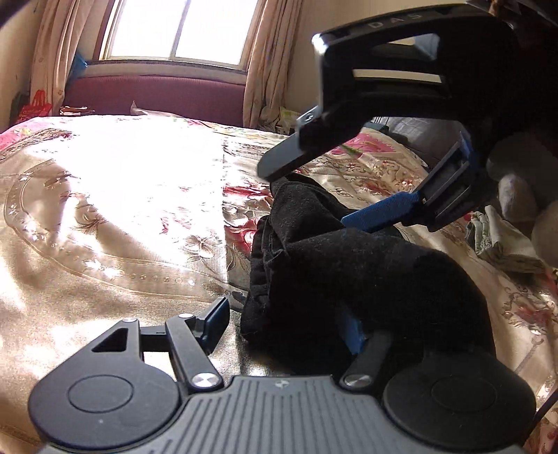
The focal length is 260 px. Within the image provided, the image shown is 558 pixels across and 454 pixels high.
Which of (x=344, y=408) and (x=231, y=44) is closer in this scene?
(x=344, y=408)

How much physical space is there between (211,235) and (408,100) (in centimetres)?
24.1

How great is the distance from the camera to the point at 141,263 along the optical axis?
0.658ft

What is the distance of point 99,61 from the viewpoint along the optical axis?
1.389 metres

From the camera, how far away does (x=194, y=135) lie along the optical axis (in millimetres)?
777

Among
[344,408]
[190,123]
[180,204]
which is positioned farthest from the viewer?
[190,123]

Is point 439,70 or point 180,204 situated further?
point 180,204

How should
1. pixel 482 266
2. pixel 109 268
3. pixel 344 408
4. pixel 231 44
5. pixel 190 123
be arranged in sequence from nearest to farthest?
pixel 344 408, pixel 109 268, pixel 482 266, pixel 190 123, pixel 231 44

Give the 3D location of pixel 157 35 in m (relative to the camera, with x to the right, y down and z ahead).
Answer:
(-1.118, -1.885, 1.583)

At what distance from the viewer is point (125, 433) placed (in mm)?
37

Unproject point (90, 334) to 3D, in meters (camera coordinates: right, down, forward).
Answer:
(-0.127, 0.060, 0.131)

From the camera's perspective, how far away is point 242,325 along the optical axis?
168mm

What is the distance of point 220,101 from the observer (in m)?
1.896

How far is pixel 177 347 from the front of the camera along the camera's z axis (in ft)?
0.252

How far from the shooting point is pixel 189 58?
1.817 metres

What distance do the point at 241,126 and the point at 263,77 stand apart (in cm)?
47.8

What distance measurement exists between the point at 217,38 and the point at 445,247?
8.191ft

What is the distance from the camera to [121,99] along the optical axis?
1552 millimetres

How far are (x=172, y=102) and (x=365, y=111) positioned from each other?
2182 mm

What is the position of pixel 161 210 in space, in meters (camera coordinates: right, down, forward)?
(-0.148, -0.041, 0.296)

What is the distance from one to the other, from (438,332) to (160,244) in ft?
0.761

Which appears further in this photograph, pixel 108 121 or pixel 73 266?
pixel 108 121

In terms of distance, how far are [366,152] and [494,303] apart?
2.572ft
